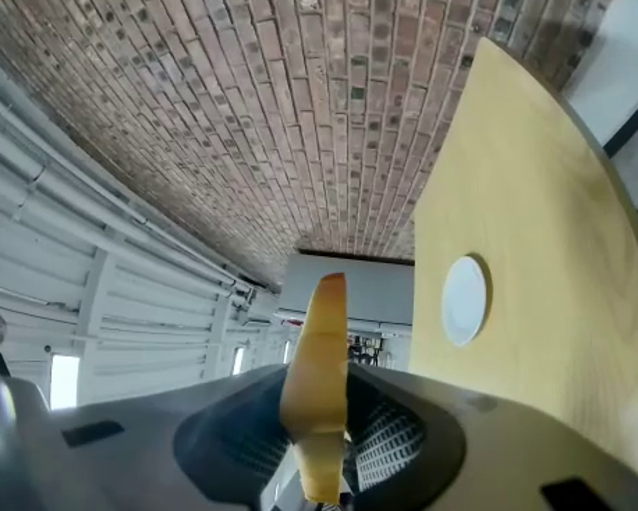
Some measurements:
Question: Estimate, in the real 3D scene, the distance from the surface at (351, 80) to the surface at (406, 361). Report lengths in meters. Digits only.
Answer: 3.343

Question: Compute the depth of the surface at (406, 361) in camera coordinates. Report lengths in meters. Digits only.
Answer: 2.816

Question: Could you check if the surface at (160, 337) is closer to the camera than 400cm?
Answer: Yes

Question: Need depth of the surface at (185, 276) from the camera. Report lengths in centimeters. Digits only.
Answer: 201.0

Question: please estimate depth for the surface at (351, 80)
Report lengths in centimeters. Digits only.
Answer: 53.9

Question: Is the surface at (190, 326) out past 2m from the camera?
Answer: Yes

